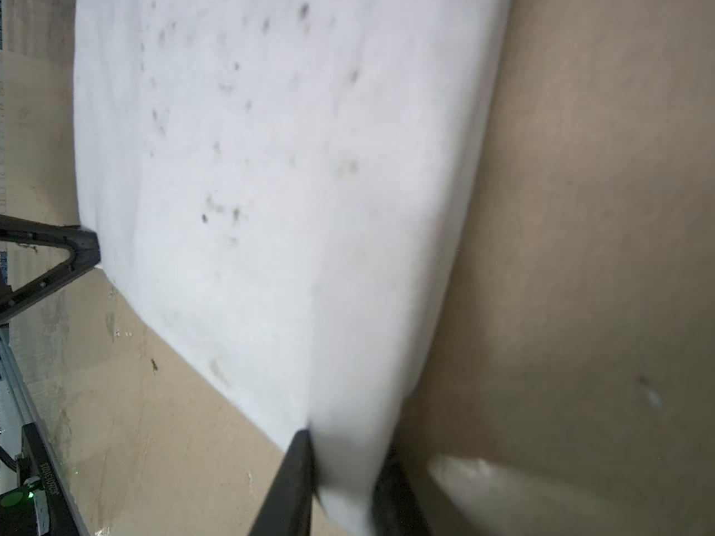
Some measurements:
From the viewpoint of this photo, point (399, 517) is sixty-nine millimetres away.
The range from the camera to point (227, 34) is ninety-two millimetres.
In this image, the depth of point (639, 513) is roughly sixty-seven millimetres.
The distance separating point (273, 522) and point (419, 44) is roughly eighty-one millimetres.
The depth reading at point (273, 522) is sixty-seven millimetres.
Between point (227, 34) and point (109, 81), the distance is ninety-six millimetres.
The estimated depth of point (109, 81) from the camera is one hundred fifty-one millimetres.
